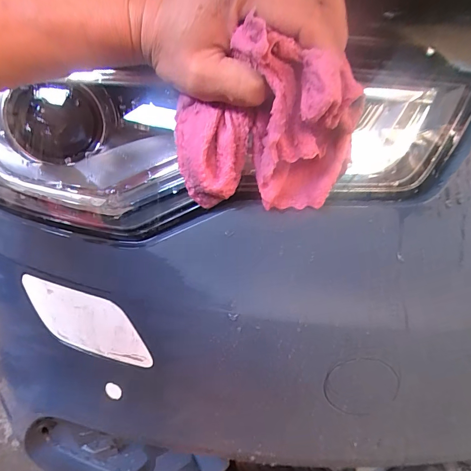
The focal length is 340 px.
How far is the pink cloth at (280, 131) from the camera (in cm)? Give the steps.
Edges: (264, 21), (265, 208)
Actual span ≈ 12.6 cm
Span in pixels = √((265 − 264)² + (208 − 21)²) = 187 px
Depth = focal length × actual span / span in pixels = 340 × 12.6 / 187 = 22.9 cm
